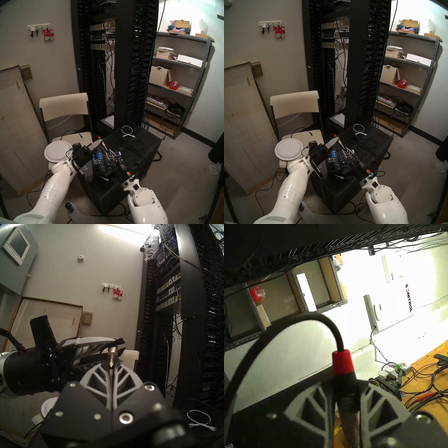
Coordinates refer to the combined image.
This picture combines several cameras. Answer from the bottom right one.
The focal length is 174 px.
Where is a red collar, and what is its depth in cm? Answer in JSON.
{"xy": [342, 363], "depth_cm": 11.2}
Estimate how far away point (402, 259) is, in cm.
209.5
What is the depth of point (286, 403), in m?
1.54
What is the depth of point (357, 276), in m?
1.93
